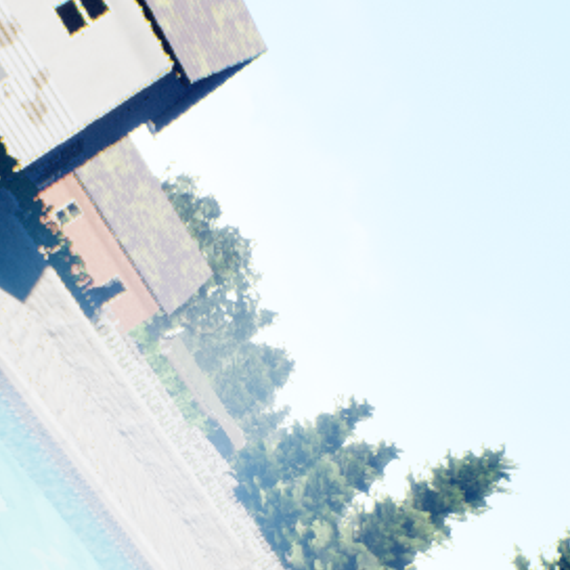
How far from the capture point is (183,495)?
14.0 m

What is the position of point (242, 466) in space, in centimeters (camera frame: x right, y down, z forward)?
(-307, 1295, 4583)

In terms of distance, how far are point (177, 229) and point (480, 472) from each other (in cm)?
2511

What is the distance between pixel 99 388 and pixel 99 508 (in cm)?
499

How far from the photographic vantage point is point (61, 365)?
489 inches

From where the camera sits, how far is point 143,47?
21.7 meters

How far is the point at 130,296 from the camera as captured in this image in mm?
41441

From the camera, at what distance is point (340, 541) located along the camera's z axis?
31786mm

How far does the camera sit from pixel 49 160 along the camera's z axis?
22881mm

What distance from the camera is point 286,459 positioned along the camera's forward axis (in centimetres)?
4633

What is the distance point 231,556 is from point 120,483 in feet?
17.3

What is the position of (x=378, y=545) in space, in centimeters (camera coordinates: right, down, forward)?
(471, 1321, 3236)

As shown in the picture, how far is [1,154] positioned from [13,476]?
971cm

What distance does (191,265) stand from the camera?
46.2 metres

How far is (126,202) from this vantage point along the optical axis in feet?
141

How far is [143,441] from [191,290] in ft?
104

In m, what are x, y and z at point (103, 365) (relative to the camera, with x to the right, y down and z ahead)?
(-3.73, 1.70, 13.41)
